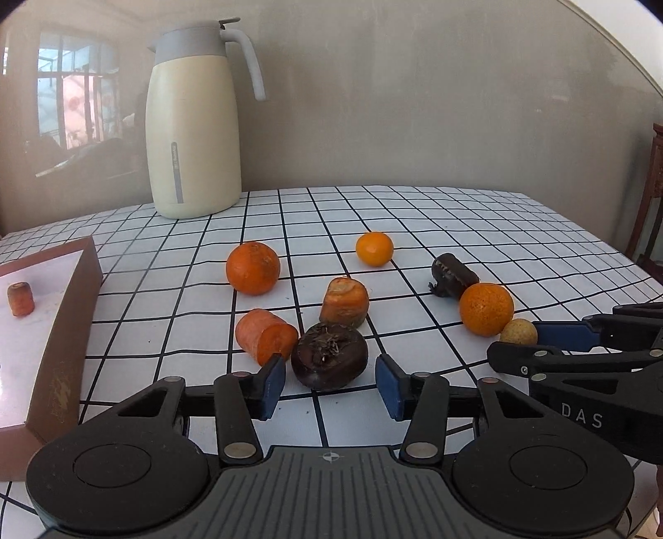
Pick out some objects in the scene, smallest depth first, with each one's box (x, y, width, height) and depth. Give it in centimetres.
dark eggplant piece: [291, 323, 77, 68], 15.0 cm
orange carrot piece: [235, 308, 64, 59], 16.2 cm
orange fruit: [459, 283, 55, 54], 18.2 cm
orange carrot piece: [319, 277, 50, 51], 19.4 cm
dark eggplant piece: [429, 253, 50, 47], 21.2 cm
orange fruit: [226, 241, 55, 54], 21.4 cm
orange fruit: [356, 232, 38, 35], 25.9 cm
cream thermos jug: [145, 18, 121, 201], 31.3 cm

